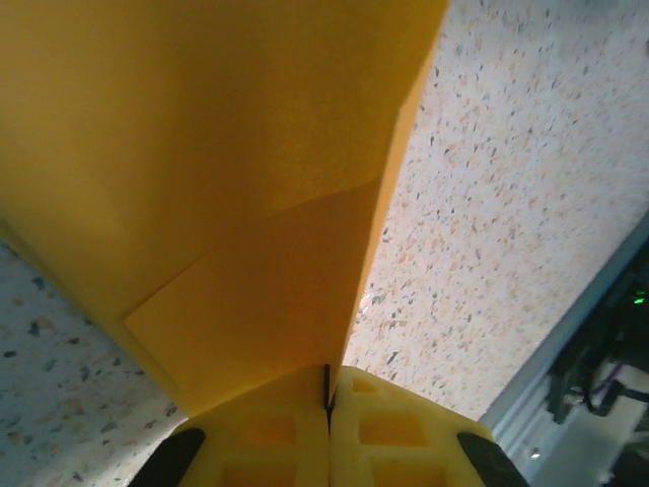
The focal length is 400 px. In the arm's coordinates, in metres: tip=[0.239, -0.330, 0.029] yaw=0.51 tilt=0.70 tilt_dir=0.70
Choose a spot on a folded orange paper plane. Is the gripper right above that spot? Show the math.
Folded orange paper plane: pixel (233, 183)
Where the gripper would land: (298, 361)
Offset right in the picture ≈ -0.013 m
Offset up in the picture ≈ 0.049 m
Picture right, in the arm's axes = (cos(yaw), sin(yaw)) = (cos(0.51), sin(0.51)) = (0.873, 0.488)
Picture up, in the arm's axes = (-sin(yaw), cos(yaw)) = (-0.488, 0.873)
Move = offset right × picture right + offset up × picture up = -0.013 × (0.873, 0.488) + 0.049 × (-0.488, 0.873) = (-0.035, 0.036) m
Goal = tip + move = (0.239, -0.330) + (-0.035, 0.036) = (0.204, -0.294) m
Distance to move = √((-0.035)² + 0.036²) = 0.050 m
Lined up (within 0.02 m)? 0.050 ≥ 0.02, so no
